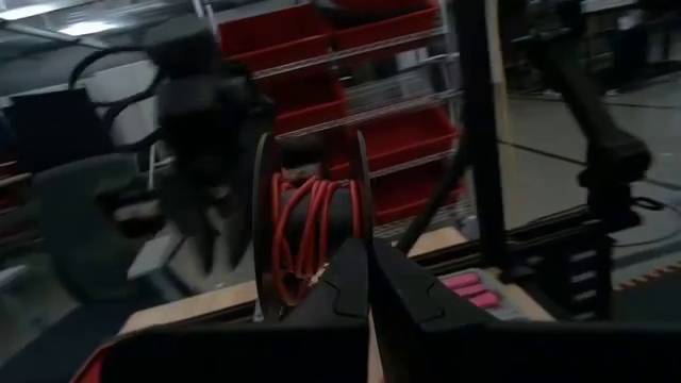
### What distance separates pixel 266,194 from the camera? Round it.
It's roughly 12 cm from the lens.

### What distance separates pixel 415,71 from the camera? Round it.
It's roughly 232 cm from the lens.

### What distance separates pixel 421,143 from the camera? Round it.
It's roughly 194 cm from the lens.

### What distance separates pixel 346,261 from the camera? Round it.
It's roughly 9 cm from the lens.

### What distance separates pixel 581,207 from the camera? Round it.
It's roughly 68 cm from the lens.

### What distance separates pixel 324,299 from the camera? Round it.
It's roughly 7 cm from the lens.

